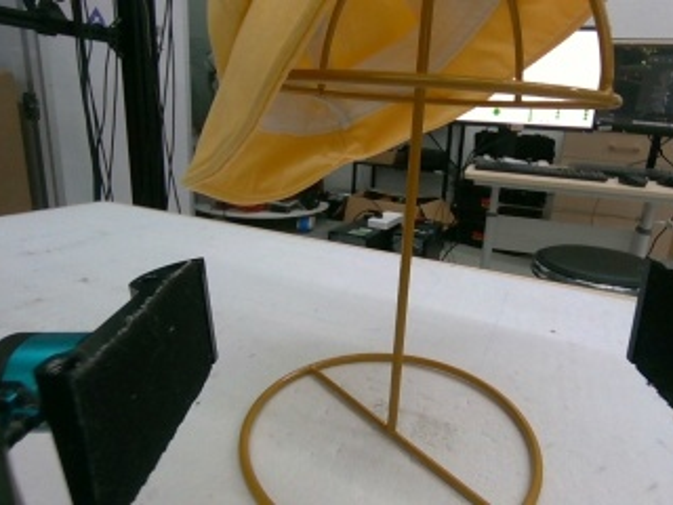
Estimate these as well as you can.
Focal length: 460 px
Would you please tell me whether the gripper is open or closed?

The gripper is open.

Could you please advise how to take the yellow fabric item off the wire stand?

Lift it gently upward.

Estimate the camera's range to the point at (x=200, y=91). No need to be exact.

3110 mm

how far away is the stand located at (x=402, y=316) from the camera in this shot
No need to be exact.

223 mm

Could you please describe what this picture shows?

A yellow fabric item that looks like a hat hangs on a mustard-coloured wire stand on a white table, with black gripper fingers on either side and a desk, screens and a round stool in the background.

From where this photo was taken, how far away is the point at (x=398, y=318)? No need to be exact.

225 mm

